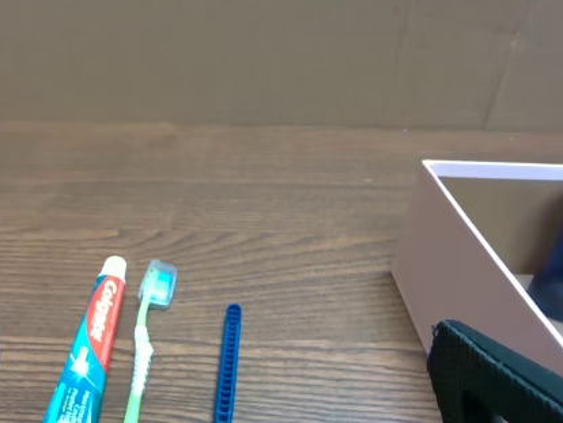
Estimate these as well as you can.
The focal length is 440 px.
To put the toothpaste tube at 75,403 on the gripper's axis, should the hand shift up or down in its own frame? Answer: down
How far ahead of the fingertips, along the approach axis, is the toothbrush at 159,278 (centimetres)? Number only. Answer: 19.6
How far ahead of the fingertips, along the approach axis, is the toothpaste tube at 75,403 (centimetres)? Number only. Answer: 9.3
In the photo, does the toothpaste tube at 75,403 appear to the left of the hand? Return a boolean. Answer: True
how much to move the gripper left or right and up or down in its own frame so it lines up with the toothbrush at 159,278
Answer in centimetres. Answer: left by 4.3, down by 14.2
